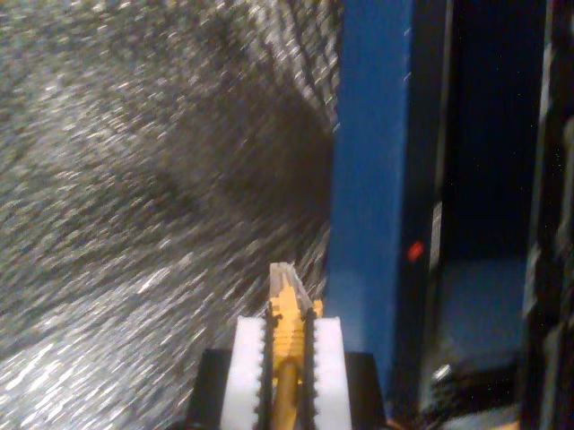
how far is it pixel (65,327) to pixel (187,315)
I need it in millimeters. 71 mm.
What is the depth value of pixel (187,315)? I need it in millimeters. 346 mm.
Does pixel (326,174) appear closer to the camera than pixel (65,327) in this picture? Nope.
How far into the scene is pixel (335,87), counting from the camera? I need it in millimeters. 378 mm.
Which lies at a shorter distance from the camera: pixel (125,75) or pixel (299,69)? Pixel (125,75).
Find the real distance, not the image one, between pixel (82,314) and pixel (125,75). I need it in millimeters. 139 mm.
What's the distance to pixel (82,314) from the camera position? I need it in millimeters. 316 mm.
